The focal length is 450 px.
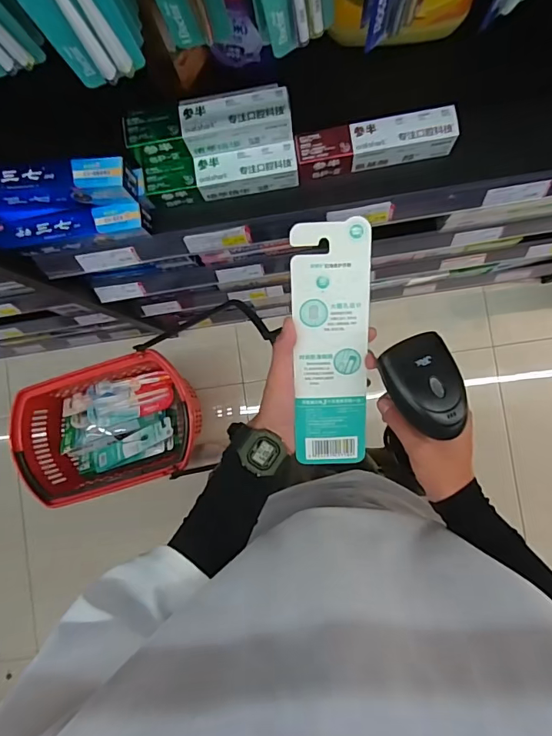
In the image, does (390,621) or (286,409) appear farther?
(286,409)

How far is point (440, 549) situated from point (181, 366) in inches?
47.00

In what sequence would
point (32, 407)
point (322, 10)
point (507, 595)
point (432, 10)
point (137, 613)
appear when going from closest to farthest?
point (507, 595) < point (137, 613) < point (322, 10) < point (432, 10) < point (32, 407)

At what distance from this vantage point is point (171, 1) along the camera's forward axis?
429mm

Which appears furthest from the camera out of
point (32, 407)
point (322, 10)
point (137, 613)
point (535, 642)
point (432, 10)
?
point (32, 407)

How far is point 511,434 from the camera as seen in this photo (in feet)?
4.544

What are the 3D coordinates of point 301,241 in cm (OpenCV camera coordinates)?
(2.2, -10.9, 39.4)

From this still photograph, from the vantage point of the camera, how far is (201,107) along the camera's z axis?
61.0 centimetres

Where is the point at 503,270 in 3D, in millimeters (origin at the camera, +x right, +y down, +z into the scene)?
(613, -264, 1225)

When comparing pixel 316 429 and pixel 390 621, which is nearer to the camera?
pixel 390 621

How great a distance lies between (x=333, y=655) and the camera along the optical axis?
0.257 m

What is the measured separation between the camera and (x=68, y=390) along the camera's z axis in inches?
48.87

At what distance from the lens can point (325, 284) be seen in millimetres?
403

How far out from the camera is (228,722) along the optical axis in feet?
0.729

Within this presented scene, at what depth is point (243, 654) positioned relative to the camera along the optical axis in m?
0.271

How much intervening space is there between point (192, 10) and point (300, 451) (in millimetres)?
438

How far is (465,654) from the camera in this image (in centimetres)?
26.7

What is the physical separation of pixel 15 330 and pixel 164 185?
0.758 meters

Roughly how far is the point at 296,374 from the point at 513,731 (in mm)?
291

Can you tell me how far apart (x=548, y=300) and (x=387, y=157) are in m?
0.980

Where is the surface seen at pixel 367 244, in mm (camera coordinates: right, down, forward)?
(79, -107, 393)

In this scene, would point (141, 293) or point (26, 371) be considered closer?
point (141, 293)

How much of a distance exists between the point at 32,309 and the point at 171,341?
52.8cm
